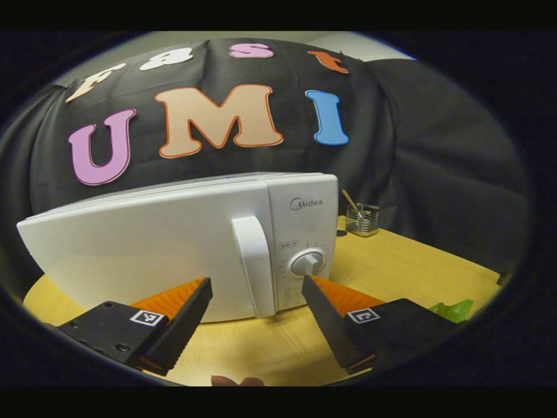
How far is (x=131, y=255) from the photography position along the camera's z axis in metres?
0.137

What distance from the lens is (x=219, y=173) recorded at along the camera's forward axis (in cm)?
49.8

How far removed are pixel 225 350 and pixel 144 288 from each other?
0.437 ft

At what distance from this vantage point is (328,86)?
510mm

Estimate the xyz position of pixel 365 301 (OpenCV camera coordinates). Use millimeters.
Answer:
(58, 65, 94)

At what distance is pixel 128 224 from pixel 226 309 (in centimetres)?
16.3

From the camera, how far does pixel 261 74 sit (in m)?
0.431

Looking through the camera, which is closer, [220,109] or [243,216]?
[243,216]

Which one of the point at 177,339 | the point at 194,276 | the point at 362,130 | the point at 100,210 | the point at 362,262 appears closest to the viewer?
the point at 177,339

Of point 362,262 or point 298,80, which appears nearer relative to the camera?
point 362,262

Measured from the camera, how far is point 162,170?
1.438ft

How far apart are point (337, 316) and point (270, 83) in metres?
0.627

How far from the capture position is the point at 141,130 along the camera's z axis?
14.83 inches

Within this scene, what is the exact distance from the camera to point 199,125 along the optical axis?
1.424 feet

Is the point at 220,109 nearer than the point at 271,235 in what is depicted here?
No

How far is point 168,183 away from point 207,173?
0.391 ft

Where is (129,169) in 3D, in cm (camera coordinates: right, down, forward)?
(-42.5, -13.6, 39.8)

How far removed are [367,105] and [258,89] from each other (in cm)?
43.5

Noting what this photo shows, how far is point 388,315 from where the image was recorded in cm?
6.7

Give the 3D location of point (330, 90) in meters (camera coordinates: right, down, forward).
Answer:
(0.205, -0.476, 0.518)

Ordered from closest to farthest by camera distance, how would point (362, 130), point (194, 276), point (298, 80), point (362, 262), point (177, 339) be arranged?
1. point (177, 339)
2. point (194, 276)
3. point (362, 262)
4. point (298, 80)
5. point (362, 130)

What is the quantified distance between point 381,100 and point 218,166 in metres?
0.736

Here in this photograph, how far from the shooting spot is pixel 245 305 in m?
0.201
